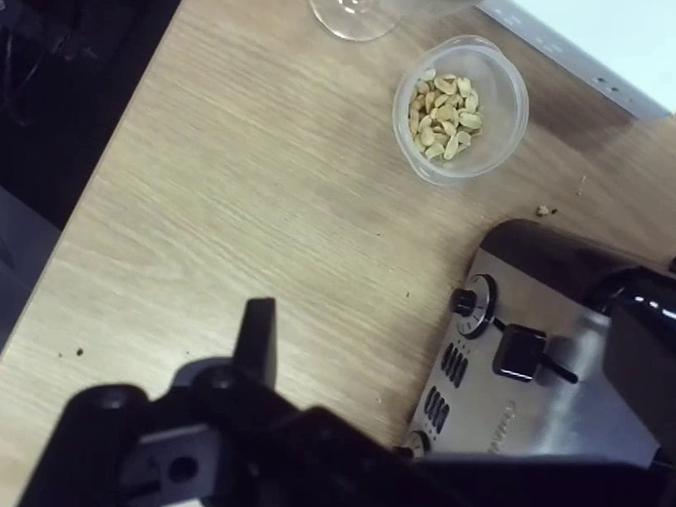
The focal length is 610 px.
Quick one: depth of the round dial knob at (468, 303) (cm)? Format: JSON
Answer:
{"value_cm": 46.8}
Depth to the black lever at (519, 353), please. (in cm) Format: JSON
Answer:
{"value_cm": 38.4}
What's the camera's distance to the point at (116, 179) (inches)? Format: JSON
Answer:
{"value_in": 17.9}
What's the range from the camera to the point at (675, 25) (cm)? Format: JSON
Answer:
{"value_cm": 44.7}
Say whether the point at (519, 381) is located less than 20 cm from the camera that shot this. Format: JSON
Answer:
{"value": false}
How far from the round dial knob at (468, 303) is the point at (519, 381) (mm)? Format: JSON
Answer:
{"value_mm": 85}
